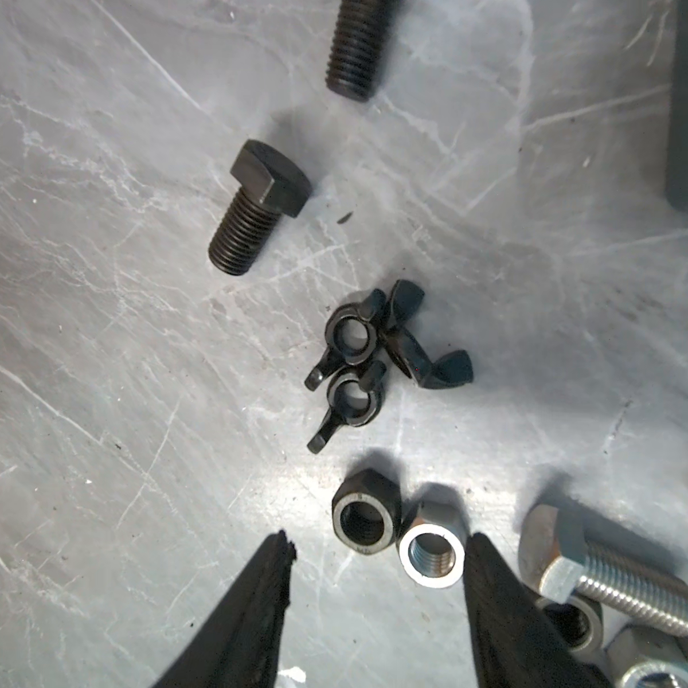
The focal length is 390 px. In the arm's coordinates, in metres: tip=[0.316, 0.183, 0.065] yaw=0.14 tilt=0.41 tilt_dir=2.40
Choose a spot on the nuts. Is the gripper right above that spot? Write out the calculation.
Nuts: pixel (432, 551)
Spot straight below the gripper: (409, 456)
Offset right in the image ≈ 0.010 m
Offset up in the image ≈ -0.032 m
Image right, in the arm's axes = (cos(yaw), sin(yaw)) = (cos(0.14), sin(0.14)) = (0.990, 0.140)
Image up, in the arm's axes = (-sin(yaw), cos(yaw)) = (-0.140, 0.990)
Move = offset right · image right + offset up · image up = 0.010 · (0.990, 0.140) + (-0.032) · (-0.140, 0.990) = (0.014, -0.030) m
Goal = tip + move = (0.316, 0.183) + (0.014, -0.030) = (0.330, 0.153) m
Length of the move = √(0.014² + (-0.030)²) = 0.033 m
Lined up (within 0.02 m)? 0.033 ≥ 0.02, so no
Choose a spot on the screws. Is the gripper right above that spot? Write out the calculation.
Screws: pixel (261, 208)
Spot straight below the gripper: (409, 456)
Offset right in the image ≈ -0.045 m
Offset up in the image ≈ 0.082 m
Image right, in the arm's axes = (cos(yaw), sin(yaw)) = (cos(0.14), sin(0.14)) = (0.990, 0.140)
Image up, in the arm's axes = (-sin(yaw), cos(yaw)) = (-0.140, 0.990)
Move = offset right · image right + offset up · image up = -0.045 · (0.990, 0.140) + 0.082 · (-0.140, 0.990) = (-0.056, 0.075) m
Goal = tip + move = (0.316, 0.183) + (-0.056, 0.075) = (0.260, 0.258) m
Length of the move = √((-0.056)² + 0.075²) = 0.094 m
Lined up (within 0.02 m)? 0.094 ≥ 0.02, so no
